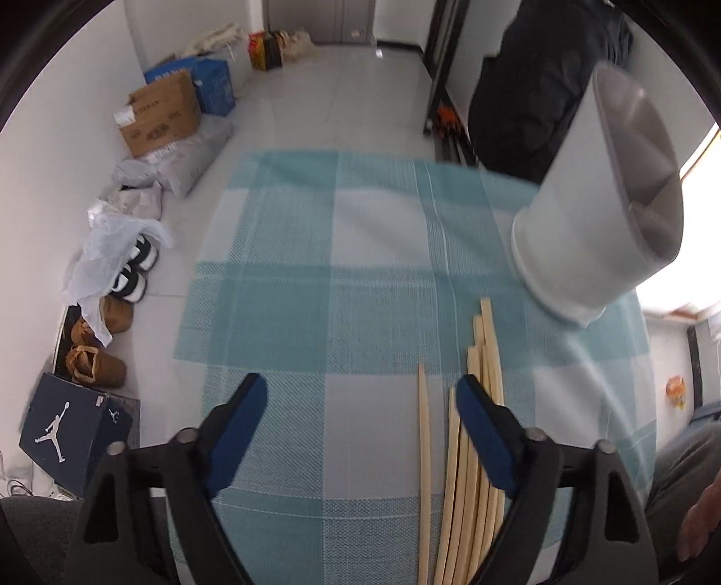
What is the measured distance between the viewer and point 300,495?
12.6cm

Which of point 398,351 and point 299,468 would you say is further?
point 398,351

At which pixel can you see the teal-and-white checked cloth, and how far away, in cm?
(316, 292), 17.4 cm

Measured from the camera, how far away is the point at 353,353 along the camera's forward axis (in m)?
0.16

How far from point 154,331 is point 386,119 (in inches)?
42.93

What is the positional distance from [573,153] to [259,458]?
253 mm

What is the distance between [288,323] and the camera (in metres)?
0.16

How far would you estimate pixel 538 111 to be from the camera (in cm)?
27.4

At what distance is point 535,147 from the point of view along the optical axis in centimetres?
32.9

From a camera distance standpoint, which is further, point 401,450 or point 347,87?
point 347,87

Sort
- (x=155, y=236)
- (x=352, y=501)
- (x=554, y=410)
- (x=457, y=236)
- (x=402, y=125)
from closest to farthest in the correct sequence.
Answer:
(x=352, y=501) < (x=554, y=410) < (x=457, y=236) < (x=155, y=236) < (x=402, y=125)

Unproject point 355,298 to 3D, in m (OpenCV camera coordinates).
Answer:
(-0.003, -0.006, 0.174)

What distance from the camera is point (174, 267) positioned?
24.66 inches

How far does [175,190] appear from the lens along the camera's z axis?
0.65 meters

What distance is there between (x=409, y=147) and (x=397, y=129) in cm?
12.9

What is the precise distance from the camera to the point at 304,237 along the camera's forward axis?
0.618 ft

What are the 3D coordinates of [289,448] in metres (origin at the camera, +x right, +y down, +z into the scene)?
(-0.039, 0.078, 0.136)

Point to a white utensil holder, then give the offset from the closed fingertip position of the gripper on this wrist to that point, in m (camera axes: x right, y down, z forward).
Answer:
[586,234], offset (0.131, -0.077, -0.014)

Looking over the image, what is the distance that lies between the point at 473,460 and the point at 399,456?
46 mm
